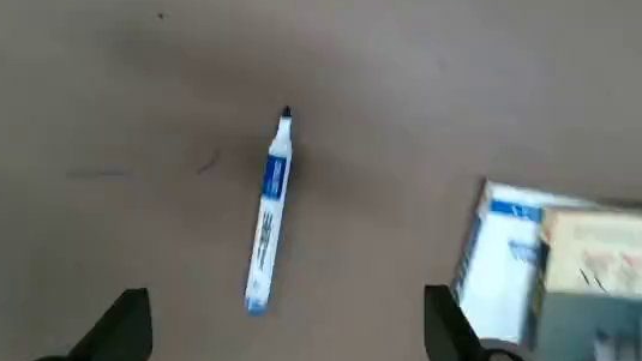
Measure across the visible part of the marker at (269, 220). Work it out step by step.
Actual span ≈ 14.3 cm
Edges: (255, 315), (287, 107)
Span in pixels = √((287 − 255)² + (315 − 107)²) = 210 px
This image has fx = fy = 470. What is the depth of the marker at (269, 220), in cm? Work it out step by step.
Distance = focal length × actual span ÷ span in pixels = 470 × 14.3 ÷ 210 = 32.0 cm
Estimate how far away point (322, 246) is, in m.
0.31
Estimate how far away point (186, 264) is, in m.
0.31
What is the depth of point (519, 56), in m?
0.29
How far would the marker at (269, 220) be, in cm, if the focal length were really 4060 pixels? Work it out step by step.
Distance = focal length × actual span ÷ span in pixels = 4060 × 14.3 ÷ 210 = 276.5 cm
